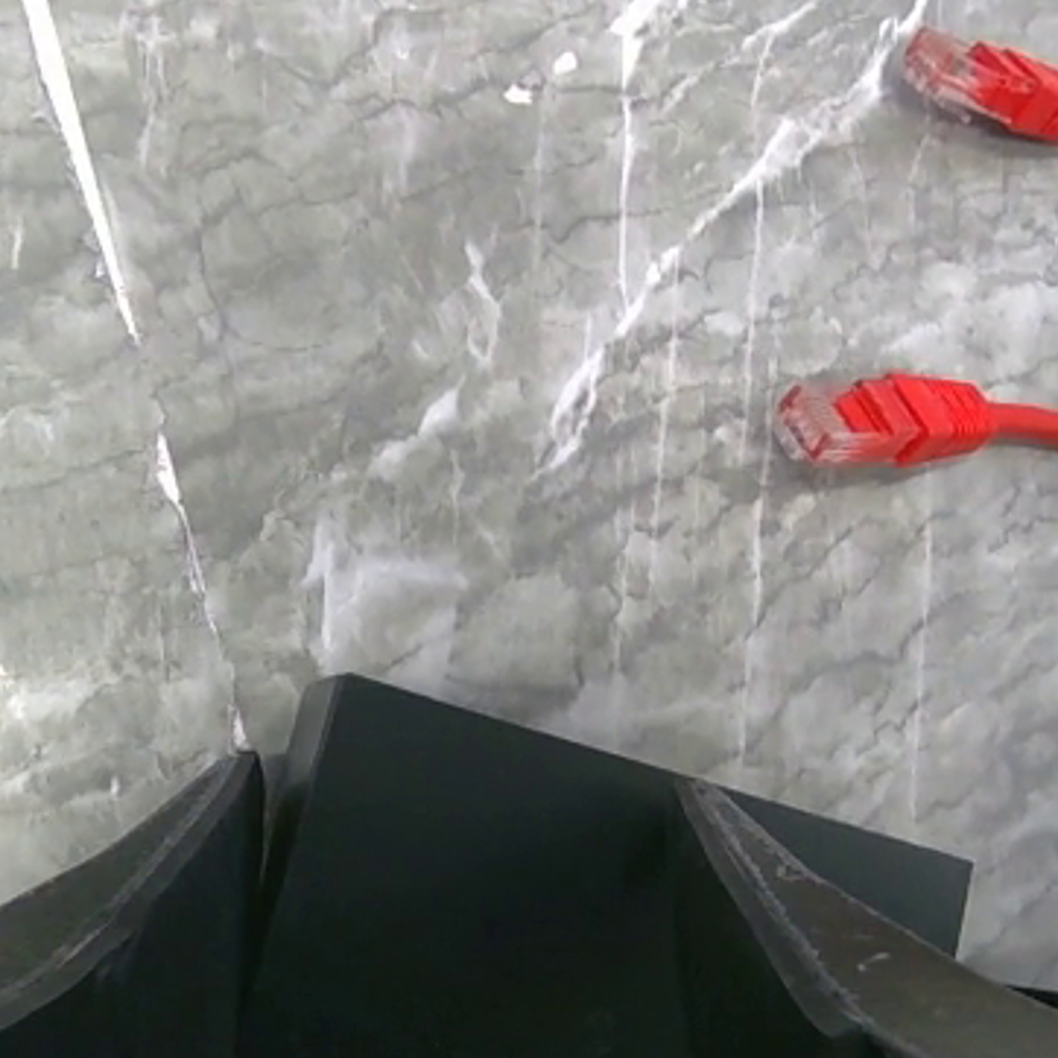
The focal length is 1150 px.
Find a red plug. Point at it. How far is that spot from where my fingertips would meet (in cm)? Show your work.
Where the fingertips would meet: at (482, 804), depth: about 14.9 cm
Red plug: at (971, 77), depth: about 20.7 cm
Forward = object depth - fingertip depth = 20.7 - 14.9 = 5.8 cm
Right of the fingertips: about 8.7 cm
Down from the fingertips: about -12.5 cm
Total distance = sqrt(forward^2 + right^2 + down^2) = sqrt(5.8^2 + 8.7^2 + (-12.5)^2) = 16.3 cm
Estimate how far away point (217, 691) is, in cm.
16.0
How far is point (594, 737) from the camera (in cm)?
17.9
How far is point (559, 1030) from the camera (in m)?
0.149
